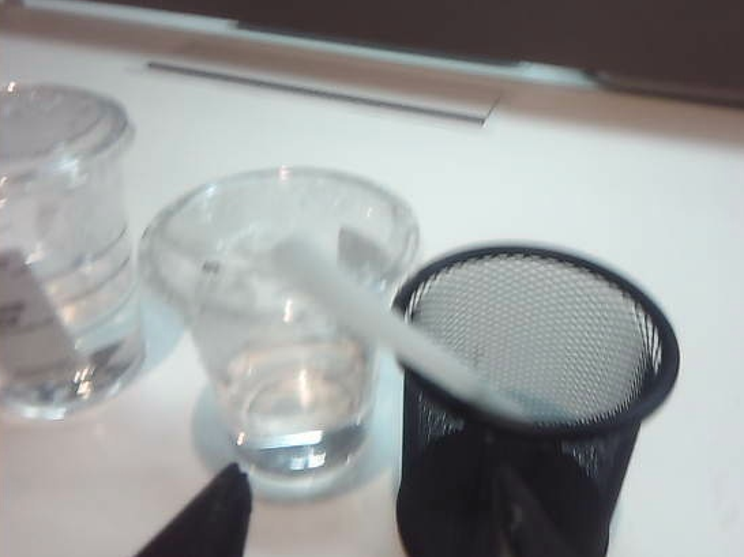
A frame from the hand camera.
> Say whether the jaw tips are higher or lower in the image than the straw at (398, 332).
Lower
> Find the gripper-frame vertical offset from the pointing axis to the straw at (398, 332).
Down: 3.8 centimeters
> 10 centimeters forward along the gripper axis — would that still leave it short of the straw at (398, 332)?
No
